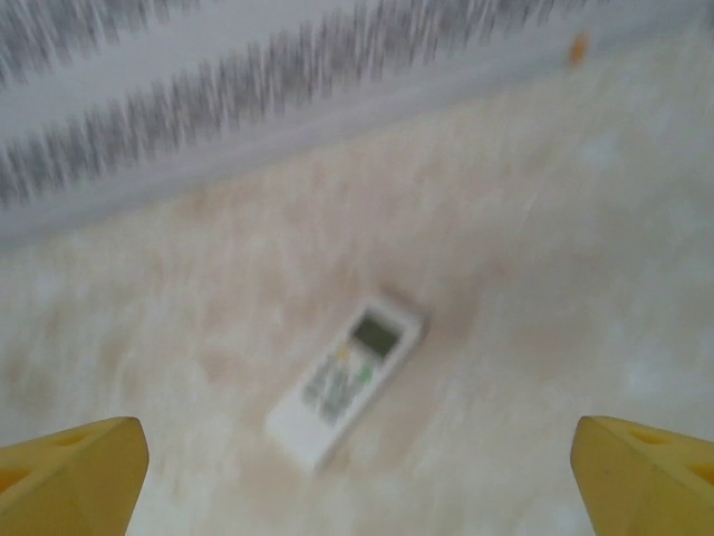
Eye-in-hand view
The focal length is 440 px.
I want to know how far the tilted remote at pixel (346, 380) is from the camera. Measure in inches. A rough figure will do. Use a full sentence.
In this image, the depth of the tilted remote at pixel (346, 380) is roughly 12 inches.
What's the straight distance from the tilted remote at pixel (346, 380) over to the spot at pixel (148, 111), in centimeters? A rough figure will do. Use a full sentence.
The actual distance between the tilted remote at pixel (346, 380) and the spot at pixel (148, 111) is close to 40 centimeters.
